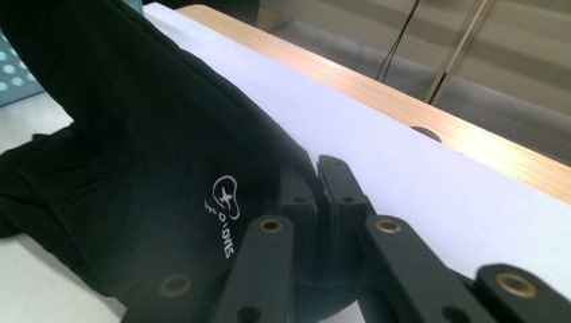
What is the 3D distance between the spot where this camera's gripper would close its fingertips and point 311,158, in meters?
0.20

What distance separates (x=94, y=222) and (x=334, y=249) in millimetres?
214

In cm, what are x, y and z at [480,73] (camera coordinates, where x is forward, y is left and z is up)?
(125.6, -84.3, 38.0)

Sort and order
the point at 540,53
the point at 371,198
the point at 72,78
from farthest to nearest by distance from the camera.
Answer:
the point at 540,53 > the point at 371,198 > the point at 72,78

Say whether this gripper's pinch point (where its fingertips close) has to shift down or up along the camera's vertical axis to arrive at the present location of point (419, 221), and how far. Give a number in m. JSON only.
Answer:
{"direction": "down", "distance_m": 0.049}

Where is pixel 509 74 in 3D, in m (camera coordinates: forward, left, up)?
(1.195, -0.925, 0.356)

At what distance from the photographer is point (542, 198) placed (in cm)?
30.1

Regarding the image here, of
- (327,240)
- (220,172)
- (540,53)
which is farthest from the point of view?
(540,53)

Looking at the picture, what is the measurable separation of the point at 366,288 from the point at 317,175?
0.139 feet

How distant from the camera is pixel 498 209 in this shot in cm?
28.7

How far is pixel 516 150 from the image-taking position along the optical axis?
38.0 centimetres

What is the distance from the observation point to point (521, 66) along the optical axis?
1.16 meters

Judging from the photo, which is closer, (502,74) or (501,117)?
(502,74)

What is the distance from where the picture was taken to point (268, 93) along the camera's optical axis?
0.39 meters

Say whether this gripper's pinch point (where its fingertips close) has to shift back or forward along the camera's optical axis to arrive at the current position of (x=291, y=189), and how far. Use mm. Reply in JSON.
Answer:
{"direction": "back", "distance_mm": 24}

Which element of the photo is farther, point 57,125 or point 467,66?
point 467,66

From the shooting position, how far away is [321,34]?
1.63 m

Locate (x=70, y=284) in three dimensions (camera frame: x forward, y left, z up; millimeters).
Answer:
(212, 156, -90)

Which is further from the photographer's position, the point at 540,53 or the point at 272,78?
the point at 540,53

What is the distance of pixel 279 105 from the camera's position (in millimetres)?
373

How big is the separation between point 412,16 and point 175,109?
138.3 centimetres

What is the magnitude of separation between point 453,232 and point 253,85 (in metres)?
0.29

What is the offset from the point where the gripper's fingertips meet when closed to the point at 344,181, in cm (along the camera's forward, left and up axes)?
(-2.0, -1.0, 0.0)

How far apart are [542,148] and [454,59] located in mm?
601

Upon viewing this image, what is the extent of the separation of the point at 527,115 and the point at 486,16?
687 mm

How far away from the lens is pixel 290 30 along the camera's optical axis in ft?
5.66

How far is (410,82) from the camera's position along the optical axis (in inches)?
61.82
